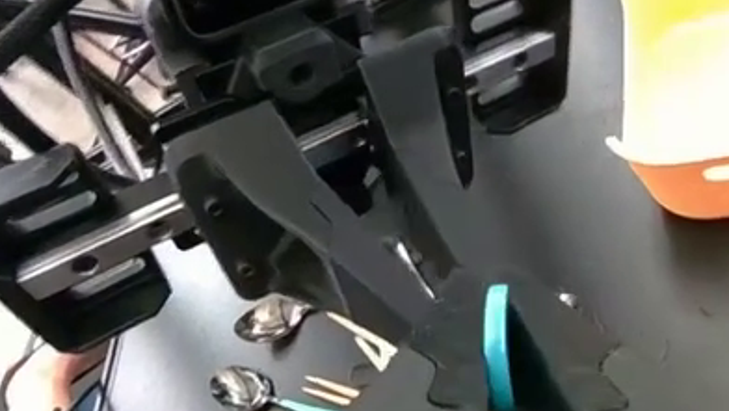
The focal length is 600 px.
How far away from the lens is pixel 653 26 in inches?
17.72

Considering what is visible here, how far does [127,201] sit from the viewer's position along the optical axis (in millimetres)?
178

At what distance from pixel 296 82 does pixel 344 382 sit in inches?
12.56

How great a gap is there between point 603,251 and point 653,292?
0.153ft

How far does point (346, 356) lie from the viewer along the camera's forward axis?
46.6cm

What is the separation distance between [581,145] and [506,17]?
0.958 ft

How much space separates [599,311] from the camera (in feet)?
1.212

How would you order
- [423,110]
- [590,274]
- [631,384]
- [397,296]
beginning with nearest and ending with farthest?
[631,384] < [397,296] < [423,110] < [590,274]

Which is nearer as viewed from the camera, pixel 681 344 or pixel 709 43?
pixel 681 344

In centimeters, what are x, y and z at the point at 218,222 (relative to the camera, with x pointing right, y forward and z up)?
(-3.9, 17.2, -0.5)

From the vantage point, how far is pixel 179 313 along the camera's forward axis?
62.7 centimetres

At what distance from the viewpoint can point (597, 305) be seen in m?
0.373

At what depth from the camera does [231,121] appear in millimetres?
165

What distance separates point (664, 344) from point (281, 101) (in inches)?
10.88

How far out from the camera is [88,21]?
72.6 cm

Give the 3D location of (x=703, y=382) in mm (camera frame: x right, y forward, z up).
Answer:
(187, 310, -98)

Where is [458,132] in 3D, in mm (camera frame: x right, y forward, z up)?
(28, 174, 21)

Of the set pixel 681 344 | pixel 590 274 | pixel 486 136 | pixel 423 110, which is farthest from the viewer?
pixel 486 136

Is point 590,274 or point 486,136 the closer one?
point 590,274

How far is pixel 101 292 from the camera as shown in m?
0.183

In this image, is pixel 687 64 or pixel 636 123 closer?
pixel 636 123

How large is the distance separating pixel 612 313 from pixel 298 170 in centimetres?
27.9

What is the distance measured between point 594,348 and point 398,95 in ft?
0.375
